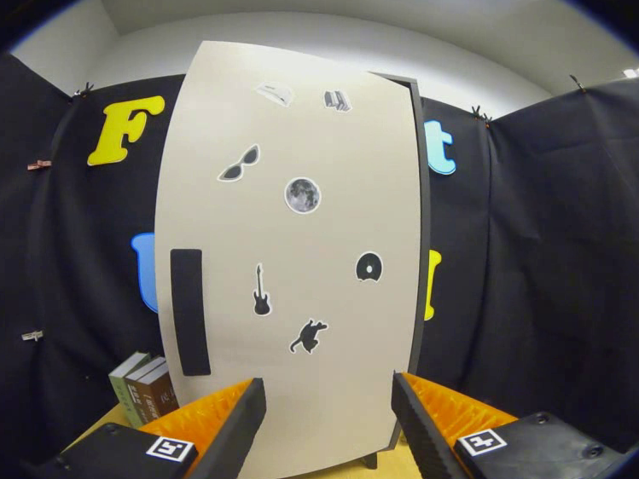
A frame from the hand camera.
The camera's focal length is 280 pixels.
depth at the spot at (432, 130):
90 centimeters
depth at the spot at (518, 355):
75 centimeters
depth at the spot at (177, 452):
5 centimeters
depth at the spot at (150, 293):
68 centimeters
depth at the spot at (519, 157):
80 centimeters
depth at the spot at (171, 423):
8 centimeters
